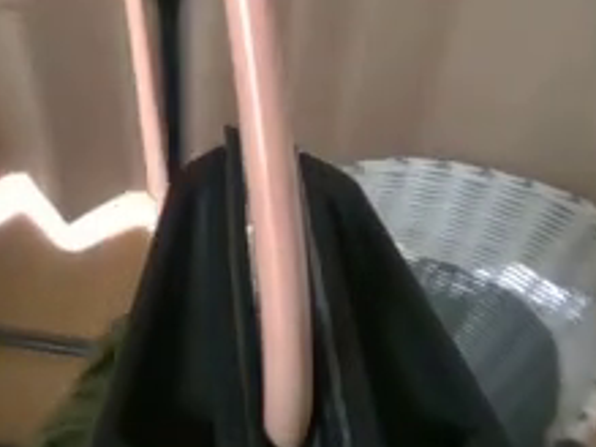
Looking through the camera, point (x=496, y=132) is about 109.1 centimeters away.
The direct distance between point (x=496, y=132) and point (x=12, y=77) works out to 58.7 centimeters.
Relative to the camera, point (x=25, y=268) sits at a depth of 131.0 centimeters.
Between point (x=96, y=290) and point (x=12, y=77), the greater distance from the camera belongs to point (x=96, y=290).
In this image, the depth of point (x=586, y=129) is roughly 108.0 centimeters.
